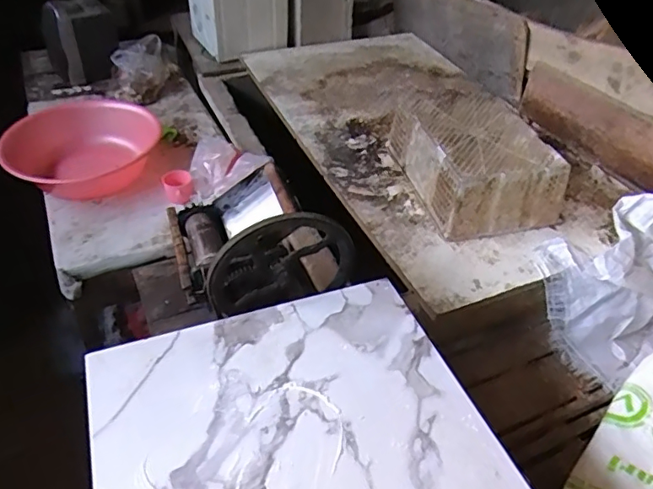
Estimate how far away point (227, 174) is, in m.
1.563
